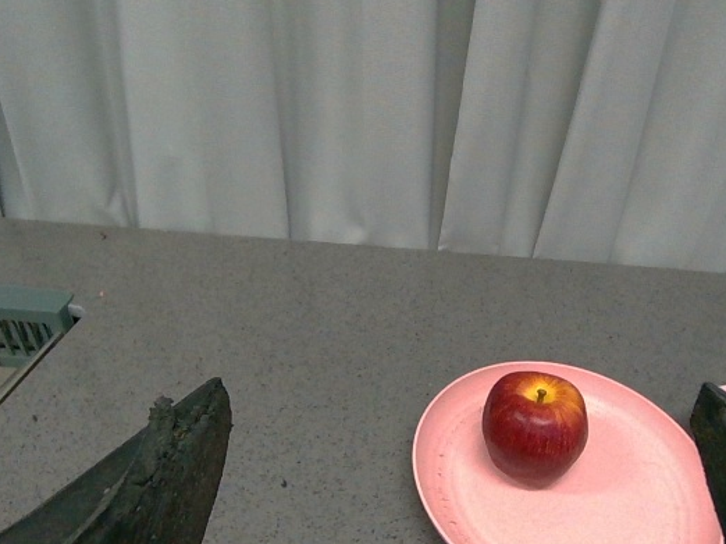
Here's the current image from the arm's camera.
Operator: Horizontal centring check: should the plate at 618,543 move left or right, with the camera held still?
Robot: left
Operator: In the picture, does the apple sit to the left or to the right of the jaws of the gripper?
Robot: right
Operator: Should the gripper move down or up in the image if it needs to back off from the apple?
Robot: up
